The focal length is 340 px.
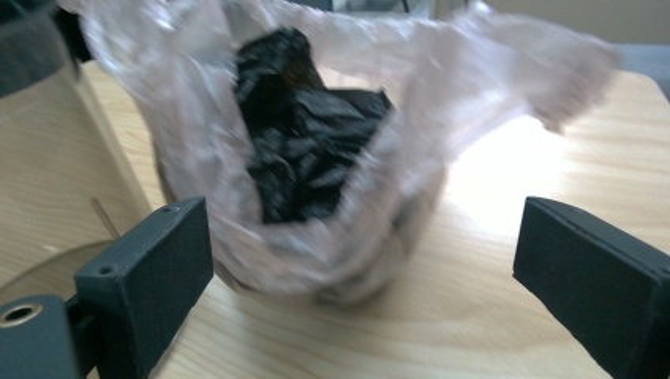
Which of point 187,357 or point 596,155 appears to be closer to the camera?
point 187,357

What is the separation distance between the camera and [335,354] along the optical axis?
17.6 centimetres

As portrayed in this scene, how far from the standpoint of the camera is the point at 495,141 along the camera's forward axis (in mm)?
304

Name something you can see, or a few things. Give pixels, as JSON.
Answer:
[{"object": "bag", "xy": [332, 158]}]

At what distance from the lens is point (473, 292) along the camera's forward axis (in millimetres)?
195

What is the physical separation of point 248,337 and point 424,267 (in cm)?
11.0

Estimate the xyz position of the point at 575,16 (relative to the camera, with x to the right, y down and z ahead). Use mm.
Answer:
(880, -629, 1241)

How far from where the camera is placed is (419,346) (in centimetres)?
17.5

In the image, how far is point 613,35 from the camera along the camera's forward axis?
124.4 cm

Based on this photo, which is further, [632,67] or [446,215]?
[632,67]

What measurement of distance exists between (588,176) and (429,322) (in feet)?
0.591

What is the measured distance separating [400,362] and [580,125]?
278 millimetres

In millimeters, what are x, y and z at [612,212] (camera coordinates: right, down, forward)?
(188, 16, 230)

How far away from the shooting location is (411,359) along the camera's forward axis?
17.1 cm

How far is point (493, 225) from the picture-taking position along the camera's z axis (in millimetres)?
231

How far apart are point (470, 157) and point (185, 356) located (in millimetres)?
251

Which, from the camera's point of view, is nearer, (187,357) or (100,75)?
(187,357)

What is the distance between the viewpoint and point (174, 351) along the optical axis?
0.605ft
